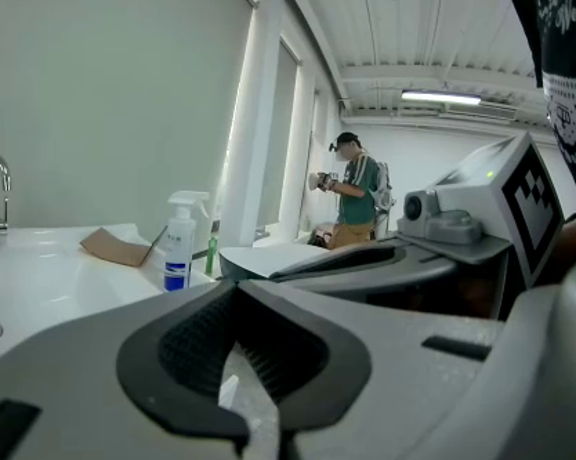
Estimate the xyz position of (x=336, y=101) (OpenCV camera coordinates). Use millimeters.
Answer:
(969, -2220, 3320)

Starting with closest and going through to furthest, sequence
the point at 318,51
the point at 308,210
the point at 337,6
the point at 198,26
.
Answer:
the point at 198,26
the point at 337,6
the point at 318,51
the point at 308,210

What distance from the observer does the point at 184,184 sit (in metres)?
1.074

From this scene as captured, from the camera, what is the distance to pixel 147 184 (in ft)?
2.762

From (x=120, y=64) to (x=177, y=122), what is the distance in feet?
1.376

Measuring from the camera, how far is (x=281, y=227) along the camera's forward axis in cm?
254.8

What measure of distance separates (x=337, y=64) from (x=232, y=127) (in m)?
2.373

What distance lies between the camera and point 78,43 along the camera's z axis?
0.304 metres

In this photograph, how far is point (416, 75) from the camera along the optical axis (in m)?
2.338

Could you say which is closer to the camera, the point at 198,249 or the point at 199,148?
the point at 199,148

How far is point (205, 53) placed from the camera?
88.1 centimetres

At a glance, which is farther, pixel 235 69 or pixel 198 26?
pixel 235 69

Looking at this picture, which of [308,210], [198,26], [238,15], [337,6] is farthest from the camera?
[308,210]

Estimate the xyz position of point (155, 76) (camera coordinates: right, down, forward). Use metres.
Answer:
(-0.602, -0.713, 0.669)

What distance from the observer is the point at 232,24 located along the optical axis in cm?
99.1

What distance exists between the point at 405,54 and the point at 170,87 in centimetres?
303.2

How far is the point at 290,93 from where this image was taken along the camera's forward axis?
2.056 m

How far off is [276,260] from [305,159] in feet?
5.187

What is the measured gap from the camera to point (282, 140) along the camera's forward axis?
2116 millimetres

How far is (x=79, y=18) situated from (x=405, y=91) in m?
3.703

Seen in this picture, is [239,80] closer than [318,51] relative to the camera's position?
Yes

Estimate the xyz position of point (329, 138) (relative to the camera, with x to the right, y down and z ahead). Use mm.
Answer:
(721, -1436, 3209)

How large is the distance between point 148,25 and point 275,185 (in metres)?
1.840
